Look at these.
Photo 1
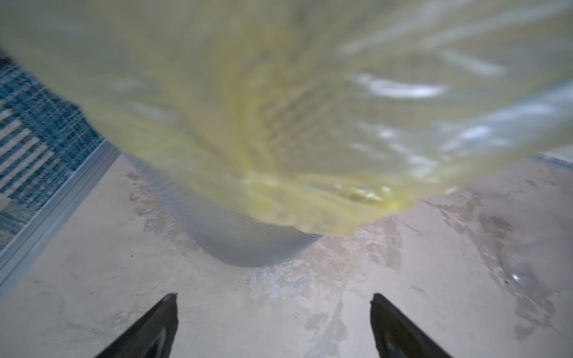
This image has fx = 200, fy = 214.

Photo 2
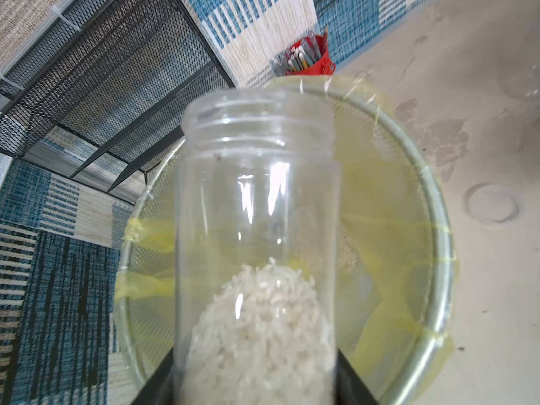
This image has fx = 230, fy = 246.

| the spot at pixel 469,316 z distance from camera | 316 mm. |
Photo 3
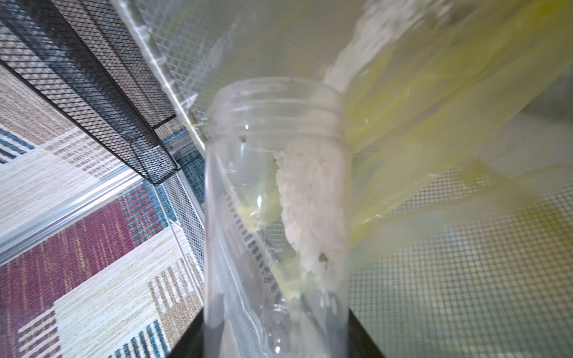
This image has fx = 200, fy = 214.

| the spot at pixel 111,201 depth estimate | 451 mm. |
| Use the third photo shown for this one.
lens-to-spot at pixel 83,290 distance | 385 mm. |
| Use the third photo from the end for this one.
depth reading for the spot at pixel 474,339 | 229 mm. |
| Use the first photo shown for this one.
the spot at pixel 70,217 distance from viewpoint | 231 mm. |
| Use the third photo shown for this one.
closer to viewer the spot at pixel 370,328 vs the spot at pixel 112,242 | The spot at pixel 370,328. |
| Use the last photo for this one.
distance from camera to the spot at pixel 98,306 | 375 mm. |
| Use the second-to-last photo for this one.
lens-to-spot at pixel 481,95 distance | 383 mm. |
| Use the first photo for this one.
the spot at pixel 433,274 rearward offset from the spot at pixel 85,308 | 63 mm. |
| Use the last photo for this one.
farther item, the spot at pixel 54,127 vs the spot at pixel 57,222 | The spot at pixel 57,222. |
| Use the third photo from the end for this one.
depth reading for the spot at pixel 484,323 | 239 mm. |
